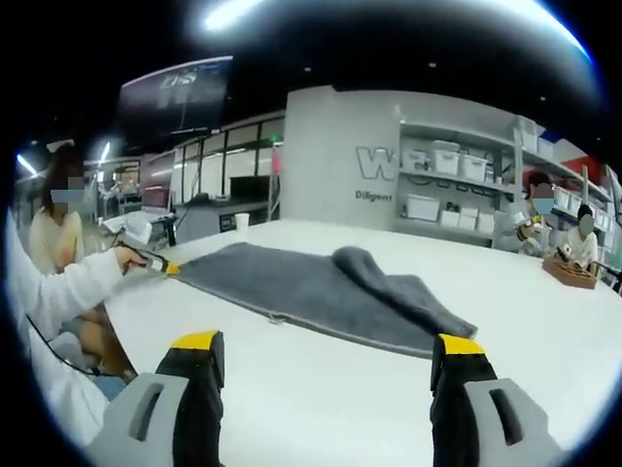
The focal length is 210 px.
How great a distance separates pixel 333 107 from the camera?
2.531 metres

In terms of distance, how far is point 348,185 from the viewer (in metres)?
2.830

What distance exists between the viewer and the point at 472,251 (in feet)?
2.790

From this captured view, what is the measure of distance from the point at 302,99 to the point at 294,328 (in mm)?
3259

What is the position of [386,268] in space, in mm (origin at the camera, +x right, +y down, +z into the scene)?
(196, 80, 605)

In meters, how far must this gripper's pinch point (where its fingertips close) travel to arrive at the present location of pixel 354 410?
0.138

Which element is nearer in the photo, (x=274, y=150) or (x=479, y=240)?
(x=479, y=240)

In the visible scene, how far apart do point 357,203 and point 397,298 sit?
8.448 ft

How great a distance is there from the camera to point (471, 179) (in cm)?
166.4

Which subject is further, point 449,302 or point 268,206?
point 268,206

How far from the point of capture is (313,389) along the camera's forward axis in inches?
7.78

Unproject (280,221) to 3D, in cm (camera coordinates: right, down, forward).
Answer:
(-26.9, -13.3, 130.3)

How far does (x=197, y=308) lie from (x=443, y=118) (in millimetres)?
3196

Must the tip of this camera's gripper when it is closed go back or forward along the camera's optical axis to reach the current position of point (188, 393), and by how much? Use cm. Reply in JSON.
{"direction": "back", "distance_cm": 7.9}

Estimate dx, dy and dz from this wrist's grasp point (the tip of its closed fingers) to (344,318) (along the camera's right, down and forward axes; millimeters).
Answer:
(27, 76, 206)

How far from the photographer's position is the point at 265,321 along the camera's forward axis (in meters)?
0.325

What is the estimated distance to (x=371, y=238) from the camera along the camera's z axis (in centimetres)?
97.0

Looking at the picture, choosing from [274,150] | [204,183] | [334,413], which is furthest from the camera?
[204,183]

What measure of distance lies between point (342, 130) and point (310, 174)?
0.813 m

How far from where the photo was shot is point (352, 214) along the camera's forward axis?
9.529 ft

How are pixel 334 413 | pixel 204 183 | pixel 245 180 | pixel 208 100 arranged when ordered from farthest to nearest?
1. pixel 204 183
2. pixel 245 180
3. pixel 208 100
4. pixel 334 413

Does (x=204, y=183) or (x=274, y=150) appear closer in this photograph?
(x=274, y=150)

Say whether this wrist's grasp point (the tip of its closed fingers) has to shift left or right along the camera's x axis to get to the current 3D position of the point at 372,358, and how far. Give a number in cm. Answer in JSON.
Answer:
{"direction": "right", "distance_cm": 6.0}

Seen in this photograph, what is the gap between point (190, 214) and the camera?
2.290 metres

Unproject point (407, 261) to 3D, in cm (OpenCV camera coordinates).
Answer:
(29.7, 6.7, 67.1)

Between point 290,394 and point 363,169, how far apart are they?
284.9 centimetres

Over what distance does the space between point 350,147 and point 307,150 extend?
2.034ft
